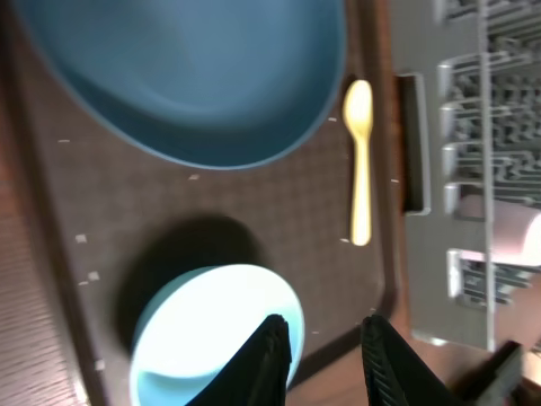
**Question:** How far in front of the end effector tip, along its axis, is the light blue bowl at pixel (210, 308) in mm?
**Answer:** roughly 141 mm

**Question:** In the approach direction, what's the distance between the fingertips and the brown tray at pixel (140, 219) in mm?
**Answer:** roughly 143 mm

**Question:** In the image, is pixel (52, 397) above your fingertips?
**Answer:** no

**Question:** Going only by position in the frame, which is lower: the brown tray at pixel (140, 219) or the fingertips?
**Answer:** the fingertips

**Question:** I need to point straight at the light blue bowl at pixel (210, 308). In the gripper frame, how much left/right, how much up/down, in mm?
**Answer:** 83 mm to the left / 119 mm down

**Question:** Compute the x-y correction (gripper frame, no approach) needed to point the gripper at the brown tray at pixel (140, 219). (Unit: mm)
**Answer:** 121 mm to the left / 44 mm down

